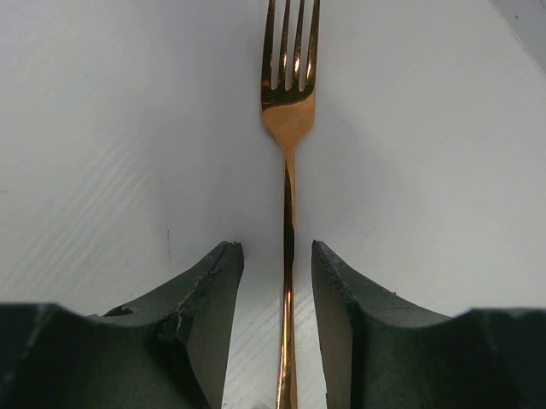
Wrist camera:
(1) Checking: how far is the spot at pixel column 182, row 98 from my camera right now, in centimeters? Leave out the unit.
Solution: 13.9
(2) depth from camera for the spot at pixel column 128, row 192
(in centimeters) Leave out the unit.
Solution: 14.3
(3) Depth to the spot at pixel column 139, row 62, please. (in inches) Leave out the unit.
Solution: 5.3
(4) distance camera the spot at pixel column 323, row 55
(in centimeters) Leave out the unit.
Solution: 14.4
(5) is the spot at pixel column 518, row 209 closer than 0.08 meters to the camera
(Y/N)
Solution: N
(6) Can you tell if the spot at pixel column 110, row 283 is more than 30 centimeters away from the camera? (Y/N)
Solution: N
